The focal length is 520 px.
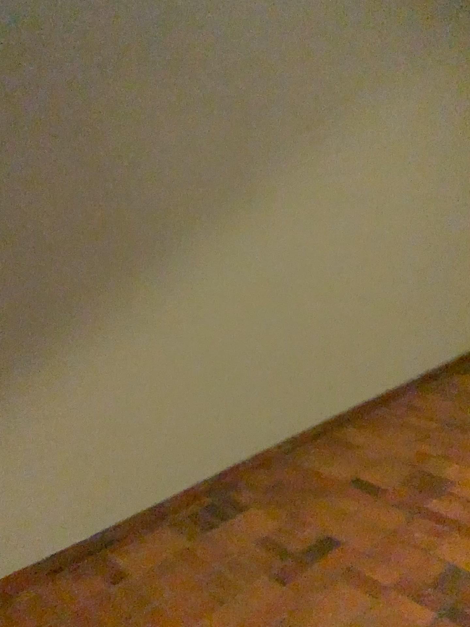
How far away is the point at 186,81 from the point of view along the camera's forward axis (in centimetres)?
253

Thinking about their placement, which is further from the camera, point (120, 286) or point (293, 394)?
point (293, 394)

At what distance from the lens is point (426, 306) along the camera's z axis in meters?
3.94

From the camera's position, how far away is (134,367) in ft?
8.25

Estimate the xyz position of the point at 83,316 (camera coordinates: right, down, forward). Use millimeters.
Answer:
(-669, 41, 2303)

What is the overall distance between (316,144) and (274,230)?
25.9 inches

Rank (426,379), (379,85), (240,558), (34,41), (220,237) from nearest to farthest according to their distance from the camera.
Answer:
1. (34,41)
2. (240,558)
3. (220,237)
4. (379,85)
5. (426,379)

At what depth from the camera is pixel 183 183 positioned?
2568 millimetres

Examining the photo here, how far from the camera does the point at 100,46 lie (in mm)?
2170

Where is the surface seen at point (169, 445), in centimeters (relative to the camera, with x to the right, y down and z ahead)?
(-34, 73, 271)

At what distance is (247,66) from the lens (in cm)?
275

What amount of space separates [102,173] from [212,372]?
119 cm

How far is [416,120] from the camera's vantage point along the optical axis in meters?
3.64

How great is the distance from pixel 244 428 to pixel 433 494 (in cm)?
108

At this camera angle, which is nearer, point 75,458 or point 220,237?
point 75,458

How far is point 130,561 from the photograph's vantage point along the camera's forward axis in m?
2.35

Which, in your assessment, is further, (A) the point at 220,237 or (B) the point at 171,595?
(A) the point at 220,237

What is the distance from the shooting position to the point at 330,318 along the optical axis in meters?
3.47

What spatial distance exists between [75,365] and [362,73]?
2590 millimetres

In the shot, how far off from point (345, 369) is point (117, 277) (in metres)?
1.95

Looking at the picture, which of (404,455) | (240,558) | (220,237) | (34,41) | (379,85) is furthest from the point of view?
(379,85)

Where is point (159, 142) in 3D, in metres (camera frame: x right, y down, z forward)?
(-0.35, -0.78, 2.45)

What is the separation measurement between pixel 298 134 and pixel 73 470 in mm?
2217
